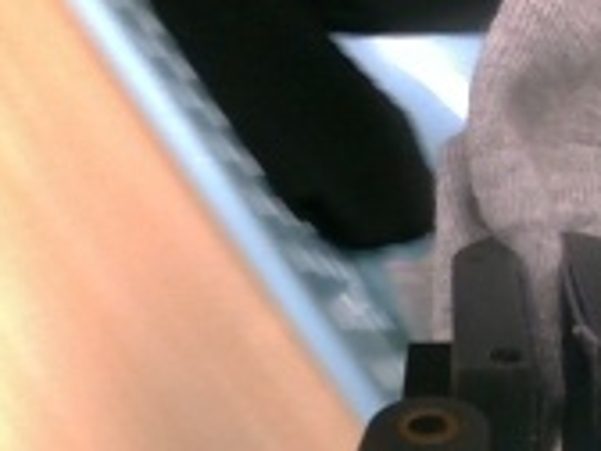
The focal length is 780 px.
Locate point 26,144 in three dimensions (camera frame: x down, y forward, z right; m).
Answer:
(-0.025, 0.269, -0.083)

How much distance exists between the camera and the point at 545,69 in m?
0.123

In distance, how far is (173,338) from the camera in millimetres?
246

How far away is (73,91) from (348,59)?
0.303ft

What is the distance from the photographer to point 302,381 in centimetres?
23.4

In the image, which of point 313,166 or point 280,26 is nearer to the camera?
point 313,166

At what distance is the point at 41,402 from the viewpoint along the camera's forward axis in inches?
9.95

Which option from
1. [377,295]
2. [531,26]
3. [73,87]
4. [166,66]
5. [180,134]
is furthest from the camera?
[73,87]

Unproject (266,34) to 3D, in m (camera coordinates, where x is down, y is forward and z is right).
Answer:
(-0.053, 0.226, -0.008)

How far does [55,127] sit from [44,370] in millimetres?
76

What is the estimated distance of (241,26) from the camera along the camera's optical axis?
22.5cm

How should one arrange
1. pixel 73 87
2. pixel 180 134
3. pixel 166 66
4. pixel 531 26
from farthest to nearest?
pixel 73 87
pixel 166 66
pixel 180 134
pixel 531 26

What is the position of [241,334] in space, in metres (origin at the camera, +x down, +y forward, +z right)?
(0.033, 0.241, -0.016)

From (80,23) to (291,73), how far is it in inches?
3.45

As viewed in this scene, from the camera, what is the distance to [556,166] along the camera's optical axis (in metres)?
0.134

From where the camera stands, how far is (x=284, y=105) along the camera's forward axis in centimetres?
21.3

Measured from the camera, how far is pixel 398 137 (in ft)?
0.741

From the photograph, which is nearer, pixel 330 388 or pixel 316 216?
pixel 316 216

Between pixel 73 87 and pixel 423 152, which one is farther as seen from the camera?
pixel 73 87

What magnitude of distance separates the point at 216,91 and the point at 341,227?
46mm

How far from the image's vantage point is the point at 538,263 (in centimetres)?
11.0

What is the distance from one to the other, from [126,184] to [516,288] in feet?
0.609

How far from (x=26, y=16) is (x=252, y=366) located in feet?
0.451
